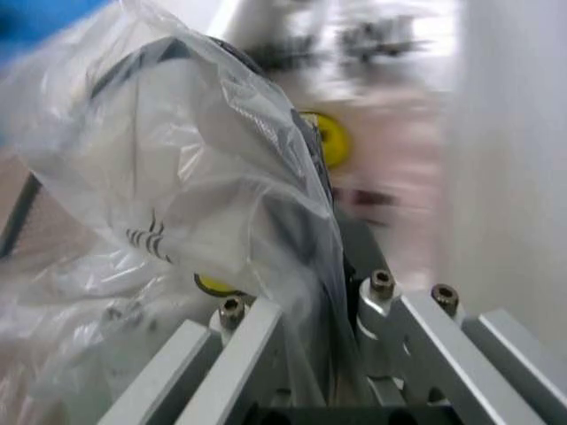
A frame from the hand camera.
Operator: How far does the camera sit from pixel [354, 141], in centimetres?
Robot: 35.1 cm
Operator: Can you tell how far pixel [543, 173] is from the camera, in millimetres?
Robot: 324 mm
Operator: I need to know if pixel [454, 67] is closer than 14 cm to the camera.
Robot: no
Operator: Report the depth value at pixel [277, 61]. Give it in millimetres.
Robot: 388 mm
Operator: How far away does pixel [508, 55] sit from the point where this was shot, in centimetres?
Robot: 31.1 cm
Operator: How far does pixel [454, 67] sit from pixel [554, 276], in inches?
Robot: 9.4 in
